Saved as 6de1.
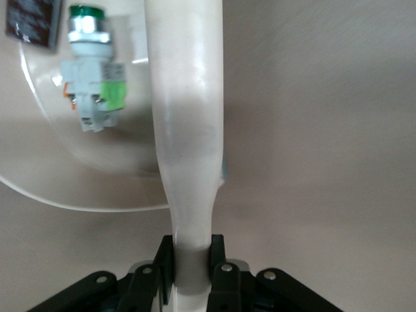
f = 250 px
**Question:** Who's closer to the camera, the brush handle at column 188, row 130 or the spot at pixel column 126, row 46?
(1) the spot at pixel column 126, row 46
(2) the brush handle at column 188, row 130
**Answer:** 2

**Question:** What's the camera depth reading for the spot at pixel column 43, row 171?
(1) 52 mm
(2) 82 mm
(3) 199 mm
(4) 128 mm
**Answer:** 3

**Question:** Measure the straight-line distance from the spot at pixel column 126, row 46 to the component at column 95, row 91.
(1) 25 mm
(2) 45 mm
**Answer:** 2

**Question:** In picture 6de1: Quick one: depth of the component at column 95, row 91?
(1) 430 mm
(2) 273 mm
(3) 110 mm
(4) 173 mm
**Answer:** 4

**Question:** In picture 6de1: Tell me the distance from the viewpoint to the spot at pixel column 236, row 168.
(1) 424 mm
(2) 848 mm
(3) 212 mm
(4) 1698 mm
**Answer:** 3

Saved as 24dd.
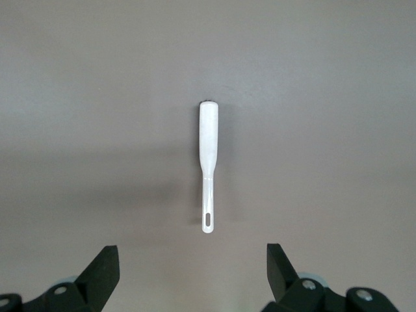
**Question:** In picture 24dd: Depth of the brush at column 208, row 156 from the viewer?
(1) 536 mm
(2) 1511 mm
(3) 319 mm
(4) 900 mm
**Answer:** 1

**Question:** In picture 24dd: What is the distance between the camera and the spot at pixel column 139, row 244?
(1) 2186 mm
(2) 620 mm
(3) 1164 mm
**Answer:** 2

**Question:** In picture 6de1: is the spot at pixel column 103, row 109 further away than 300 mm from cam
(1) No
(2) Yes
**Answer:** 1

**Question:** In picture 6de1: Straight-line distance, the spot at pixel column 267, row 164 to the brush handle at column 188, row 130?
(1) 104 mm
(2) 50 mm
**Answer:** 1

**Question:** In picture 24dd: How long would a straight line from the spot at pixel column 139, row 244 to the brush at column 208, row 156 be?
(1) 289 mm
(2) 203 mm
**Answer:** 1

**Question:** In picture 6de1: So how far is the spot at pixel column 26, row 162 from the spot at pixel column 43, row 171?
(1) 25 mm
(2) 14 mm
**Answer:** 2

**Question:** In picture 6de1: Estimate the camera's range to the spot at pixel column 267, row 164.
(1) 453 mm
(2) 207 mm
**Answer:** 2

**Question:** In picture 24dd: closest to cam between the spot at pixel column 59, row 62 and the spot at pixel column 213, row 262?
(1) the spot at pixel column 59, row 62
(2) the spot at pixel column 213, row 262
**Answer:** 1

